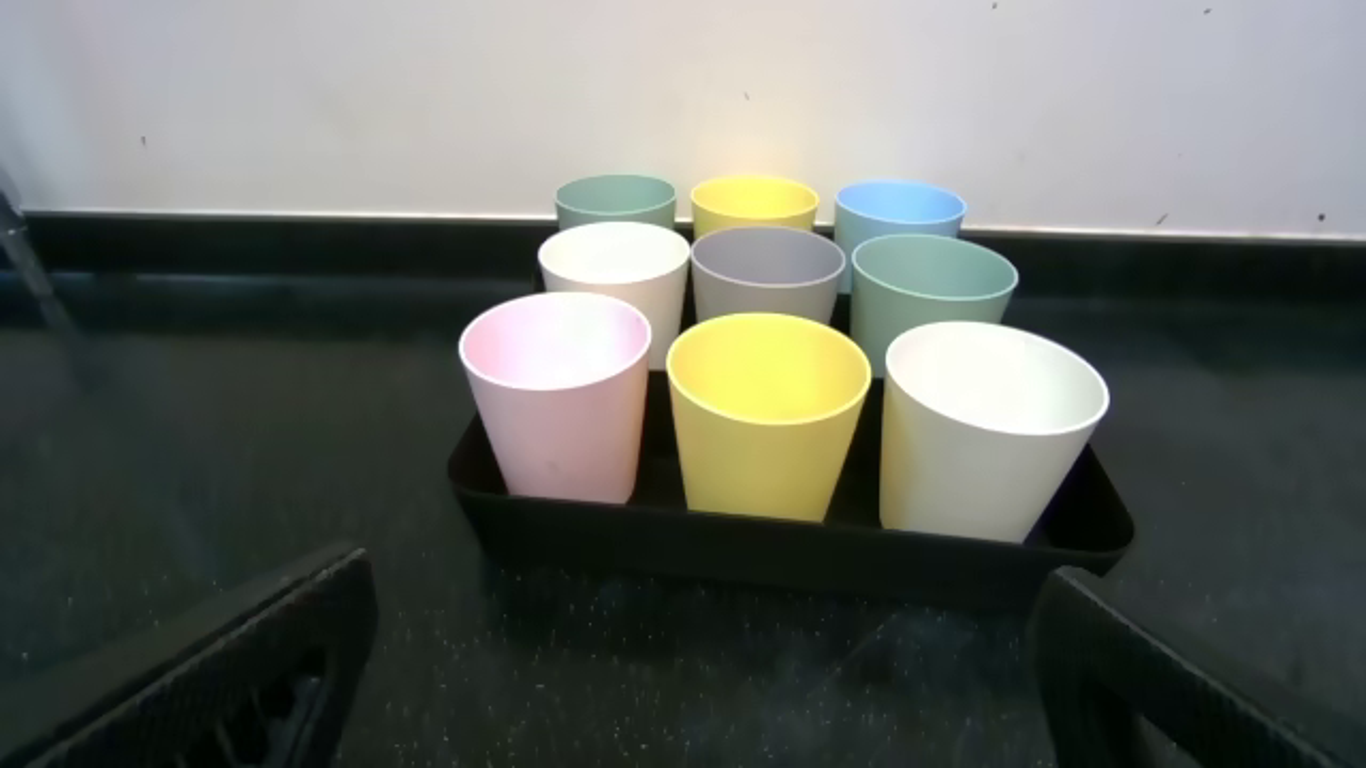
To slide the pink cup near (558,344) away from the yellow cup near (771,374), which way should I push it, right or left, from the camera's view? Left
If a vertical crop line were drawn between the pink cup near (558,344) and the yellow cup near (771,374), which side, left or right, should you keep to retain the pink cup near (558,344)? Left
